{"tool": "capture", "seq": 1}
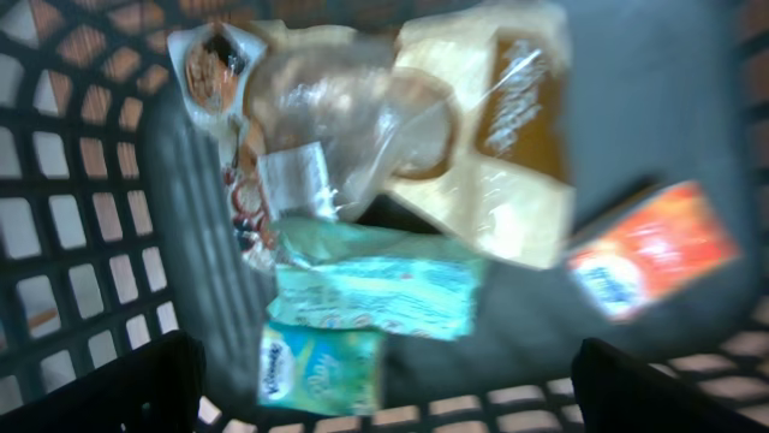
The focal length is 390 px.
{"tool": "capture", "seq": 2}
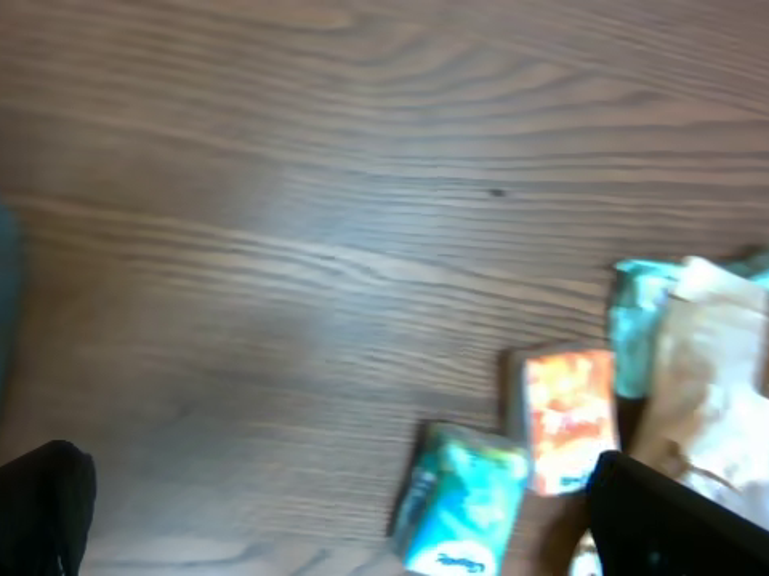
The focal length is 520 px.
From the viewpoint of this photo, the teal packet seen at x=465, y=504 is 0.26 metres away.
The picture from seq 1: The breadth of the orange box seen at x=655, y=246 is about 0.05 metres.
